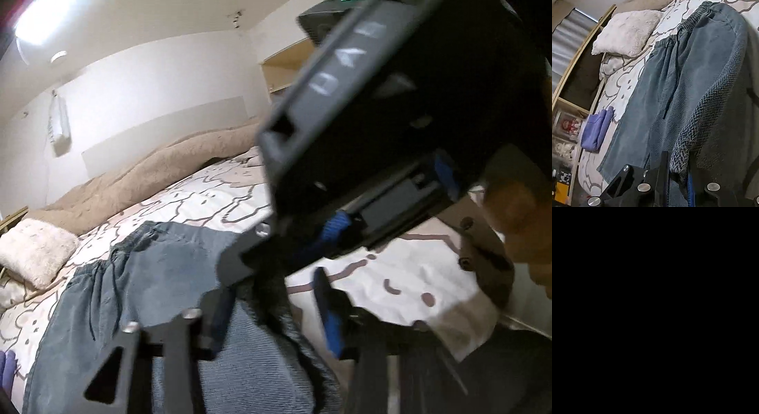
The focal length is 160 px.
Question: Roughly how far is the purple garment at x=596, y=130 from the fluffy white pillow at x=628, y=32 in the actual scene? Roughly is fine.
Answer: approximately 548 millimeters

Question: Distance of the fluffy white pillow at x=628, y=32 from the lens? Roughly is fine.
Answer: approximately 839 millimeters

Question: What's the depth to the purple garment at x=596, y=130? Roughly is fine.
Answer: approximately 675 millimeters

Question: Q: distance between pixel x=628, y=133 and pixel x=677, y=88? Roughly is fine.
Answer: approximately 221 millimeters

Question: Is pixel x=619, y=48 or is pixel x=658, y=113 the farther one from the camera?
Answer: pixel x=619, y=48

Question: From where this photo was taken, how far away is pixel x=631, y=23? Roughly is fine.
Answer: approximately 855 millimeters

Question: What distance is there between pixel x=636, y=41 and pixel x=725, y=20? Roughly is fine.
Answer: approximately 578 millimeters

Question: camera to pixel x=636, y=41 distance pls
Roughly is fine.
Answer: approximately 826 millimeters

